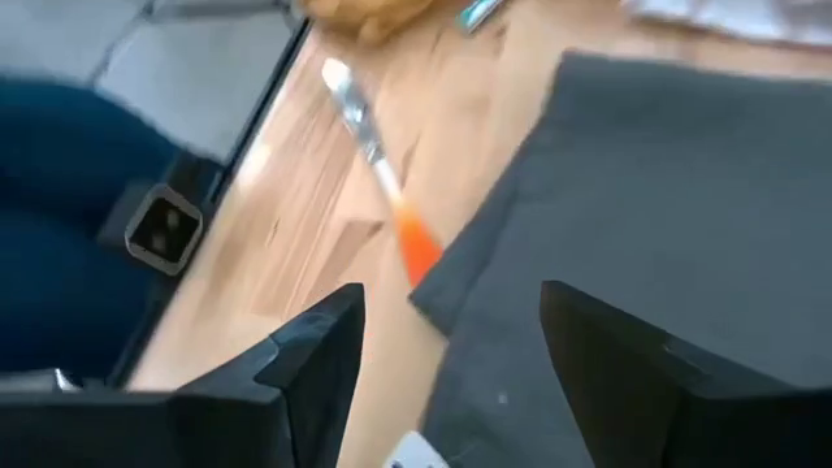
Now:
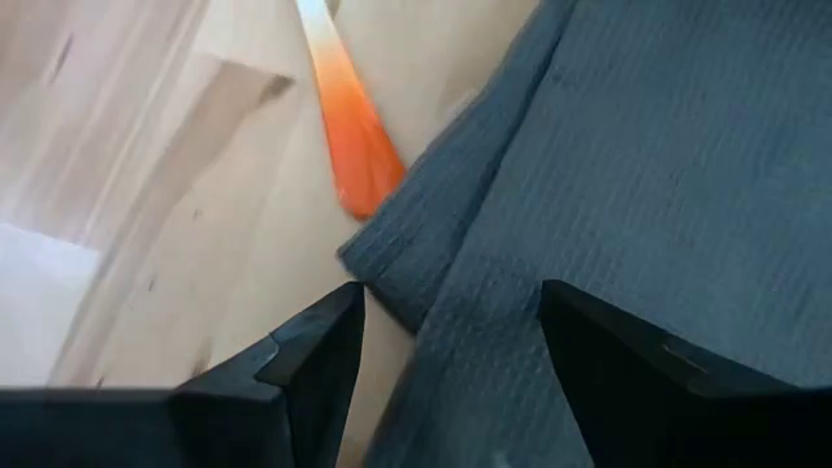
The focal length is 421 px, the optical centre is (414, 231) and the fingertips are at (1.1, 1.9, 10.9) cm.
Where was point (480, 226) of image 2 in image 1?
[485, 276]
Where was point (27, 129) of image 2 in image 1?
[258, 269]
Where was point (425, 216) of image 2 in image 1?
[452, 278]
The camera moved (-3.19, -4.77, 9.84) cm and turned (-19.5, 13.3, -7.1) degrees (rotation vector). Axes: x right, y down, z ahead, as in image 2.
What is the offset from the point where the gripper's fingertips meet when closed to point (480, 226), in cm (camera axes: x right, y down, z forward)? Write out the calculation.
Match in image 1: (485, 276)
Lens distortion: small
Without the rotation = (485, 276) rotated by (19.5, -13.3, 7.1) degrees = (389, 133)
Parallax in y = 133 - 226 = -93 px
Pixels from centre = 133 - 231 = -98 px
Depth = (focal length * move down - pixels from centre * move ahead) / parallax = (421 * (-4.77) - (-98) * 9.84) / (-93) = (-2008.17 - (-964.32)) / (-93) = -1043.85 / (-93) = 11.2 cm
Right of the camera = (x - centre x) * depth / focal length = (480 - 414) * 11.2 / 421 = 1.8 cm
Down from the camera = (y - centre y) * depth / focal length = (226 - 231) * 11.2 / 421 = -0.1 cm
From the fingertips = (right, down, depth) - fingertips = (1.8, -0.1, 11.2) - (1.1, 1.9, 10.9) = (0.7, -2.0, 0.3) cm
Between the fingers? maybe
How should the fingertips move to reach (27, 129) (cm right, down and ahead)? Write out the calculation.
Match in image 1: (258, 269)
Lens distortion: small
Without the rotation = (258, 269) rotated by (19.5, -13.3, 7.1) degrees = (130, 88)
Parallax in x = 130 - 27 = 103 px
Pixels from centre = 130 - 414 = -284 px
Depth = (focal length * move right - pixels from centre * move ahead) / parallax = (421 * (-3.19) - (-284) * 9.84) / 103 = (-1342.99 - (-2794.56)) / 103 = 1451.57 / 103 = 14.1 cm
Right of the camera = (x - centre x) * depth / focal length = (27 - 414) * 14.1 / 421 = -13.0 cm
Down from the camera = (y - centre y) * depth / focal length = (129 - 231) * 14.1 / 421 = -3.4 cm
From the fingertips = (right, down, depth) - fingertips = (-13.0, -3.4, 14.1) - (1.1, 1.9, 10.9) = (-14.1, -5.3, 3.2) cm
Between the fingers? no
